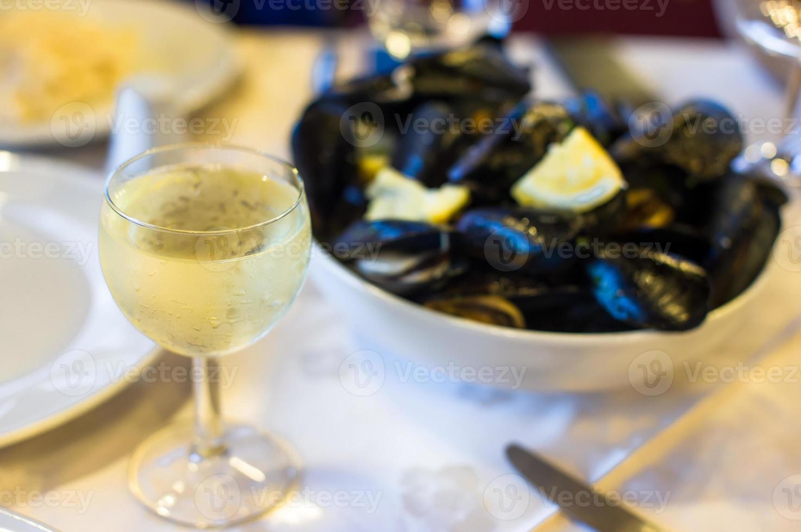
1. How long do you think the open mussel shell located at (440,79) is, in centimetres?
Approx. 10.6 centimetres
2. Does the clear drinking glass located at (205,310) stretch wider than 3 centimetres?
Yes
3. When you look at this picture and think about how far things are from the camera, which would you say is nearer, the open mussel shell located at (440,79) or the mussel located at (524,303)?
The mussel
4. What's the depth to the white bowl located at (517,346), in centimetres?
Approx. 43.6 centimetres
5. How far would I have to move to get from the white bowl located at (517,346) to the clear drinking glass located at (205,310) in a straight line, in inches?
Approx. 5.2 inches
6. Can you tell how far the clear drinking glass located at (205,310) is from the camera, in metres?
Approx. 0.381 metres
